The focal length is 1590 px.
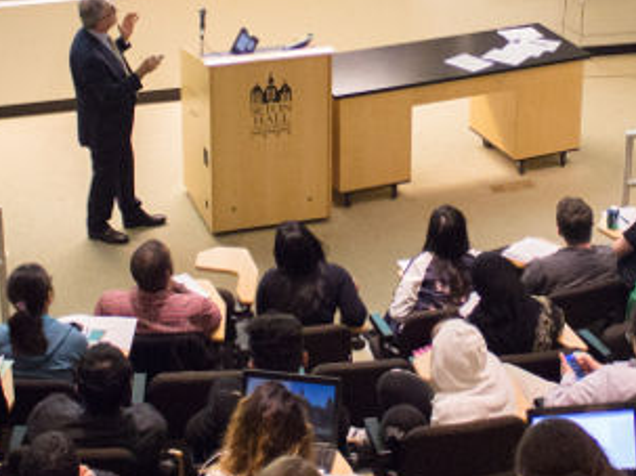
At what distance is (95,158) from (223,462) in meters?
4.70

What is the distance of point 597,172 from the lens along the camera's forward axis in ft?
33.2

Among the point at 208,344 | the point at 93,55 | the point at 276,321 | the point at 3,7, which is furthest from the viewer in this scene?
the point at 3,7

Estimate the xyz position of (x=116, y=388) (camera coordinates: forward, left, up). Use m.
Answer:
(5.00, 0.63, -0.47)

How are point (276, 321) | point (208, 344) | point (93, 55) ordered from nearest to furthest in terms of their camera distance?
point (276, 321)
point (208, 344)
point (93, 55)

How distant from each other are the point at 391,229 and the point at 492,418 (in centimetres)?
441

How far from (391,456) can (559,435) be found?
4.95 ft

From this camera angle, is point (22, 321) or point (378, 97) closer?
point (22, 321)

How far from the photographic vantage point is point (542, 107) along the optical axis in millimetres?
10072

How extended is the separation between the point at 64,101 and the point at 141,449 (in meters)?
6.39

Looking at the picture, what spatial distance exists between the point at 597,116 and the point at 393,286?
3294 mm

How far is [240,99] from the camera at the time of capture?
8920mm

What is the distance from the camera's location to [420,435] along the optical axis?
4.84 metres

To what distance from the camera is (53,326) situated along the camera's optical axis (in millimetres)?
5801

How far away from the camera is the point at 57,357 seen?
18.8 feet

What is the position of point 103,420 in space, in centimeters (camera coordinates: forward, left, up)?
(506, 67, -58)

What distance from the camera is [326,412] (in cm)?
504

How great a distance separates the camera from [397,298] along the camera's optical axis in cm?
660

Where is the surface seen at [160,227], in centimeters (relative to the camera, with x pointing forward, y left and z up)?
(930, 91, 6)

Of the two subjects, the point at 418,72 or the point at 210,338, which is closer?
the point at 210,338

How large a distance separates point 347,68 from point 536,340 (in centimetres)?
414

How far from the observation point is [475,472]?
4.98 metres

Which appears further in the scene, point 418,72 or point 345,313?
point 418,72
